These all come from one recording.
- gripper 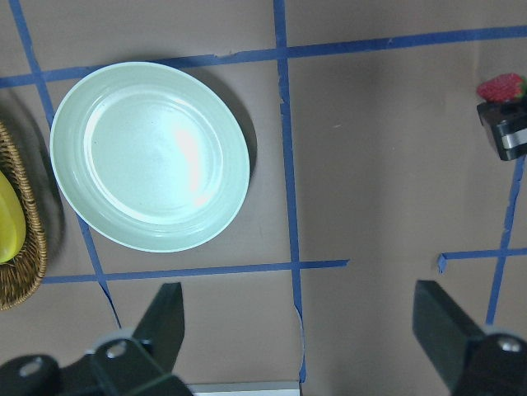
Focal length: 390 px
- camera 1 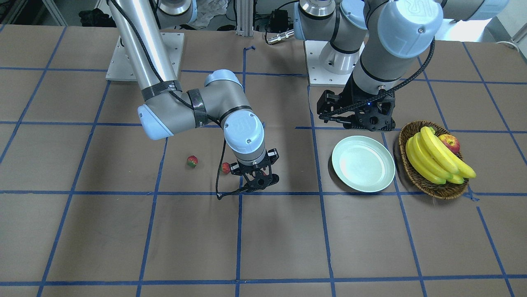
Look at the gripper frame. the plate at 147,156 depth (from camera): 15.5 inches
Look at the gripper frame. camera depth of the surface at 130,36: 14.0 inches
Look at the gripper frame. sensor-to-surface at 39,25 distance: 13.9 inches
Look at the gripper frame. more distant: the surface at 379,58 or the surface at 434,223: the surface at 434,223
